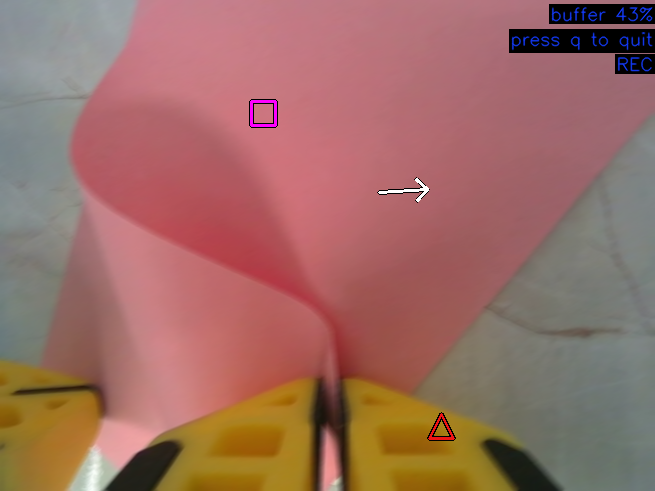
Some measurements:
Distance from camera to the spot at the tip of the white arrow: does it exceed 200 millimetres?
no
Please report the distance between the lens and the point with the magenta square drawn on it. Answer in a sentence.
The camera is separated from the point with the magenta square drawn on it by 85 millimetres.
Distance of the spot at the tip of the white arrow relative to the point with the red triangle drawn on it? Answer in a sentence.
The vector from the point with the red triangle drawn on it to the spot at the tip of the white arrow has a length of 42 millimetres.
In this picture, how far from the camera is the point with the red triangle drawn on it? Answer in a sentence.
The point with the red triangle drawn on it lies at roughly 67 millimetres from the camera.
